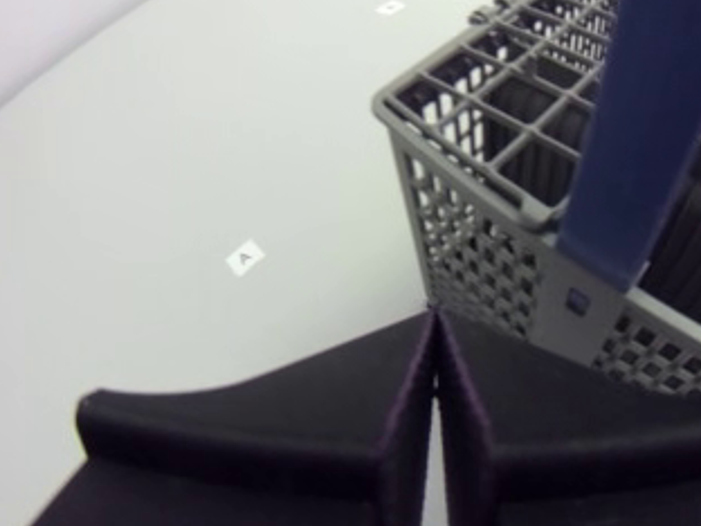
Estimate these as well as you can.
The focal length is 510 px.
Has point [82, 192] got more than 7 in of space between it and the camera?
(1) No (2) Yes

2

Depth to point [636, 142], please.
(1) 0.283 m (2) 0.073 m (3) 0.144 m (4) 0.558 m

2

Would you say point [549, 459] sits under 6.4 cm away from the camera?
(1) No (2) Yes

2

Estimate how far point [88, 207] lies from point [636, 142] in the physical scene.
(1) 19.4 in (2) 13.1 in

2

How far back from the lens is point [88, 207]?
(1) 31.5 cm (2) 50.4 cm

1

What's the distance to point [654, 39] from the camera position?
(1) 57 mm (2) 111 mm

1

